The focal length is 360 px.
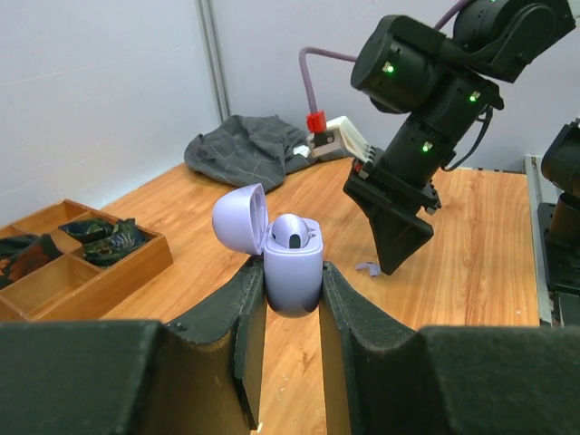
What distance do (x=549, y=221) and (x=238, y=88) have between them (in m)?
0.75

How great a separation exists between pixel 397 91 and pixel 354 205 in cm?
30.4

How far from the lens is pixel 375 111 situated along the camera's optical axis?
2.583ft

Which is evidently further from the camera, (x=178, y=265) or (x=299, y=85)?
(x=299, y=85)

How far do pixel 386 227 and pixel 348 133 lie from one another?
0.351 feet

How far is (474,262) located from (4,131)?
704 mm

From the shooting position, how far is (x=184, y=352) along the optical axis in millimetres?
32

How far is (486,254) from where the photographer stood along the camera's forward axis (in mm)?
460

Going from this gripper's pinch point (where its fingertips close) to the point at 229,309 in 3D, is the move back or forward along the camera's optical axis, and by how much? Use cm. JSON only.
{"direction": "back", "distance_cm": 6.5}

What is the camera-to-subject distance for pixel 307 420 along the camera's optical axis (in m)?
0.06

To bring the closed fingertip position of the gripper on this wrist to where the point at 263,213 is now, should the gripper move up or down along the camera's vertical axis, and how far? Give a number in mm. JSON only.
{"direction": "up", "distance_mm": 21}

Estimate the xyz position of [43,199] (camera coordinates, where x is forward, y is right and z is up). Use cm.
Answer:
(60.0, -43.3, 3.6)

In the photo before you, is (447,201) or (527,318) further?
(447,201)

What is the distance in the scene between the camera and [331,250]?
49.8 cm

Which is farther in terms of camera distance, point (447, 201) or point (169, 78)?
point (169, 78)

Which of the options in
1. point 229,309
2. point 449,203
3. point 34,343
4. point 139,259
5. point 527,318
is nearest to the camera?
point 34,343

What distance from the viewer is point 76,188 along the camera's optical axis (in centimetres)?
64.8

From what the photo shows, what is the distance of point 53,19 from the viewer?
0.57m

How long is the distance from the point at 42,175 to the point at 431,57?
62.2 centimetres

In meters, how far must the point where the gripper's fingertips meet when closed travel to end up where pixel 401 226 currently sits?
0.24

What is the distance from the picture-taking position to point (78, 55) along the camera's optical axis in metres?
0.61

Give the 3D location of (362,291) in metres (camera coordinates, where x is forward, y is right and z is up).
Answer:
(0.423, 0.080, -0.084)

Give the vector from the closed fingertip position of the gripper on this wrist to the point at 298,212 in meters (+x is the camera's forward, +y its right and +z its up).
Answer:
(0.445, 0.006, 0.032)

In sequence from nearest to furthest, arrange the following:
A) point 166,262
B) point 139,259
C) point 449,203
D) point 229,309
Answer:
point 229,309
point 139,259
point 166,262
point 449,203

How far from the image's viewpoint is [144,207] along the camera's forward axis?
2.150 feet

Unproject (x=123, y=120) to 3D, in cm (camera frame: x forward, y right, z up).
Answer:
(71.1, -34.8, 20.4)

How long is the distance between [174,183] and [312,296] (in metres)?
0.70
